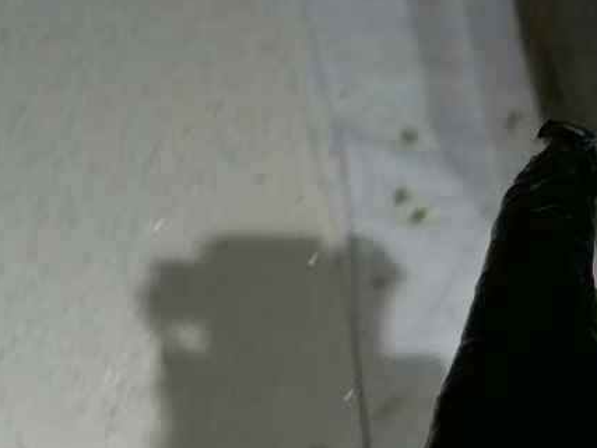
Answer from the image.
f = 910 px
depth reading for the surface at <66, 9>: 0.49 m
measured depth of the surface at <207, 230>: 0.46 m
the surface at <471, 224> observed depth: 0.47 m
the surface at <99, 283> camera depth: 0.45 m
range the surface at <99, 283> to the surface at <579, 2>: 0.25 m
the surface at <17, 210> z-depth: 0.46 m
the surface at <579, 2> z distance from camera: 0.39 m
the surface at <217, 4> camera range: 0.50 m
